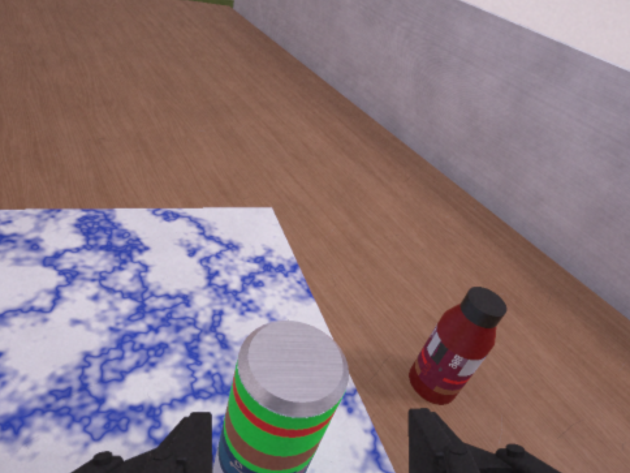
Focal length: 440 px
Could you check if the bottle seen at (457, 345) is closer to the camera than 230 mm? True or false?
False.
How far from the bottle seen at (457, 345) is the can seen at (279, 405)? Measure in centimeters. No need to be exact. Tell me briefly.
Between the can seen at (279, 405) and the bottle seen at (457, 345), the distance is 19 cm.
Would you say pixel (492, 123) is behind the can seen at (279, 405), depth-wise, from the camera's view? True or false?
True.
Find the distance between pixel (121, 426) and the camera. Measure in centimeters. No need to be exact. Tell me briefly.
Pixel (121, 426) sits 29 cm from the camera.
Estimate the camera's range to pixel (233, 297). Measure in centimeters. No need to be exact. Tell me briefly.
Pixel (233, 297) has a depth from the camera of 41 cm.
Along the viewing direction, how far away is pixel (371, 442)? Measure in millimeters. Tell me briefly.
The range from the camera to pixel (371, 442) is 329 mm.
